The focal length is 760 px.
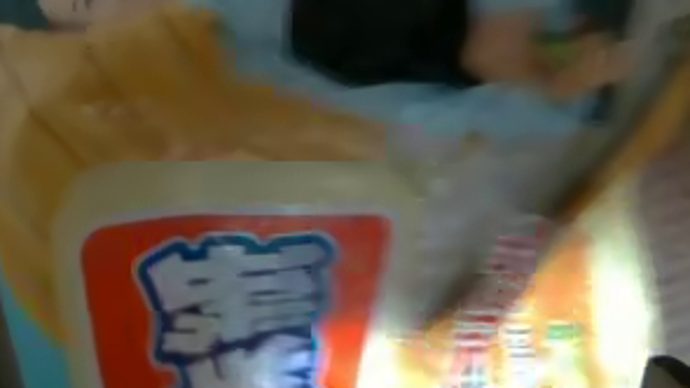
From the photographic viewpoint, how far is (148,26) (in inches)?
3.17

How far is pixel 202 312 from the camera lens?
93 millimetres

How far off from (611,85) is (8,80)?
0.07m

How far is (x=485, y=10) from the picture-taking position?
0.09 metres

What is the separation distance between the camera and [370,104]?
89mm

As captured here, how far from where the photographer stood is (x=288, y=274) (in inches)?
3.83

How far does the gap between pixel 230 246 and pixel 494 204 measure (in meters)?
0.04

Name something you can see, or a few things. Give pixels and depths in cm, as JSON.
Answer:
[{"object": "bag", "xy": [335, 195], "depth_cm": 9.5}]

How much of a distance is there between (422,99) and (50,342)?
0.170ft

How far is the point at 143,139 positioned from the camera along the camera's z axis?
8.5 cm

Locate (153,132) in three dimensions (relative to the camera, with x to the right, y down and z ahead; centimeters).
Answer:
(-2.2, -0.7, 8.5)

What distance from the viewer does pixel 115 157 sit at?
0.09m

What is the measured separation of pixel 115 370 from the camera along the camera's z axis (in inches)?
3.49

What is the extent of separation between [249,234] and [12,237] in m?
0.03

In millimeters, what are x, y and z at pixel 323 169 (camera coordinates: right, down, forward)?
(-3, -3, 92)
